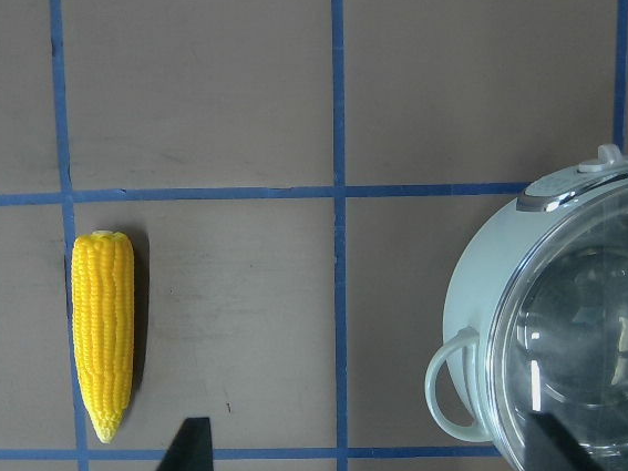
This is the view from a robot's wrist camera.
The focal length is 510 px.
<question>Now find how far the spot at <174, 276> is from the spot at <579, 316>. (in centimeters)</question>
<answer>approx 34.1cm</answer>
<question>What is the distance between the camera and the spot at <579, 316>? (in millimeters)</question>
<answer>Estimated at 396mm.</answer>
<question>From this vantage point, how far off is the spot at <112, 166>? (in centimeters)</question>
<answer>Roughly 45.5cm from the viewpoint.</answer>
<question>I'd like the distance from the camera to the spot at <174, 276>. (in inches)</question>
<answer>18.2in.</answer>
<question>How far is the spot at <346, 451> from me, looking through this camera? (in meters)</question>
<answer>0.468m.</answer>
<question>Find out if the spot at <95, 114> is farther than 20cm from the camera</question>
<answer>Yep</answer>
